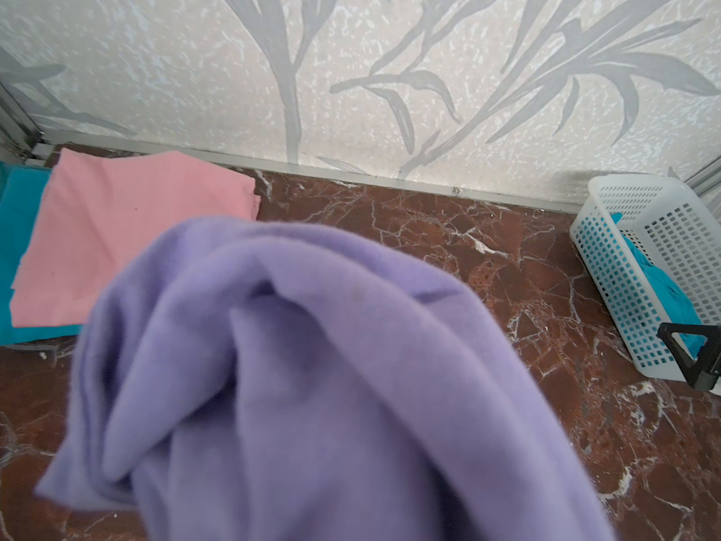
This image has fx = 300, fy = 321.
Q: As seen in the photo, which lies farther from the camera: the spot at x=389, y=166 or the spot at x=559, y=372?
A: spot at x=389, y=166
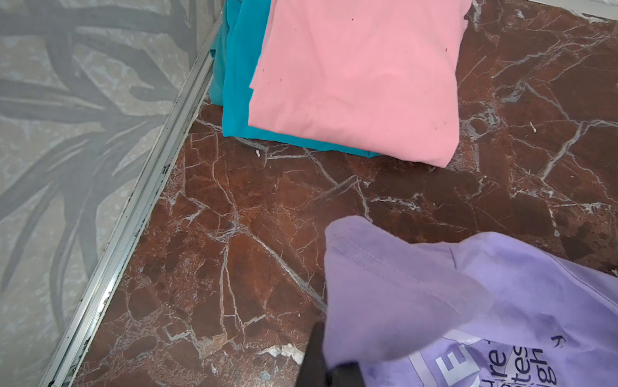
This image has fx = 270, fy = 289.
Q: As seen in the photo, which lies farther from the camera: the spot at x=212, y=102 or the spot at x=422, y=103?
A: spot at x=212, y=102
